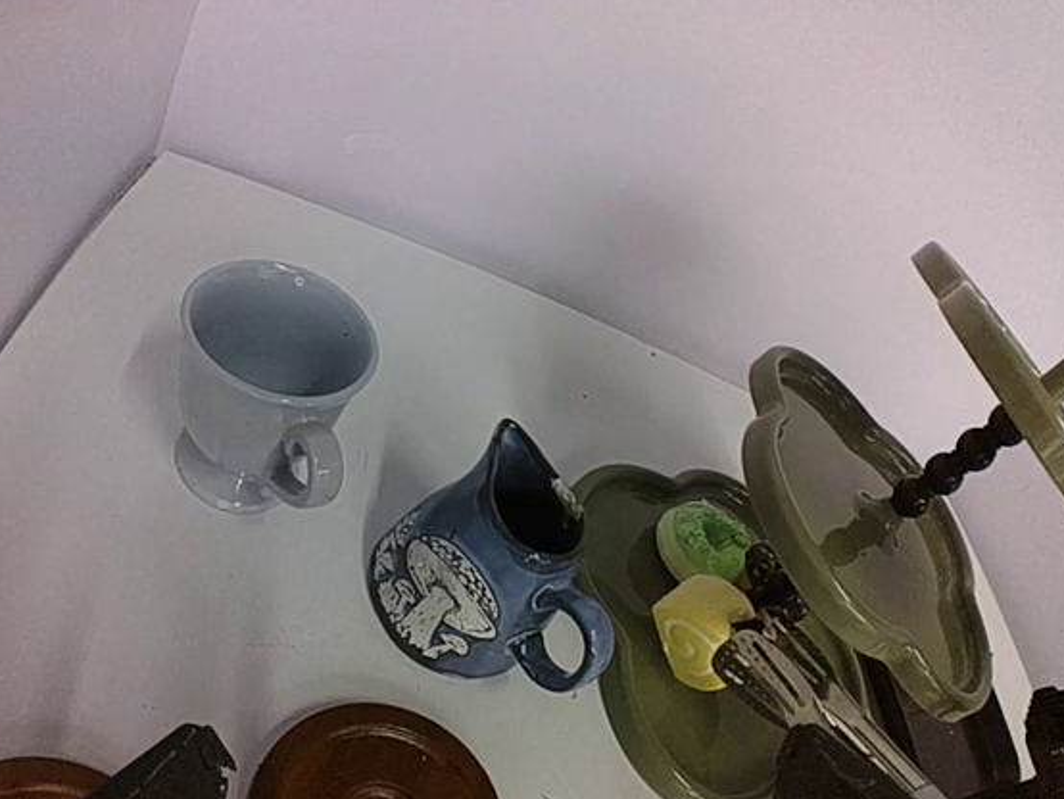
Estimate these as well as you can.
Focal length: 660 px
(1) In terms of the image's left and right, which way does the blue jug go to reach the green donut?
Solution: right
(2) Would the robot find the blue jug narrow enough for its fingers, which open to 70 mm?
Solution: Nope
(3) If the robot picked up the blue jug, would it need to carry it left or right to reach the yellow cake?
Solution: right
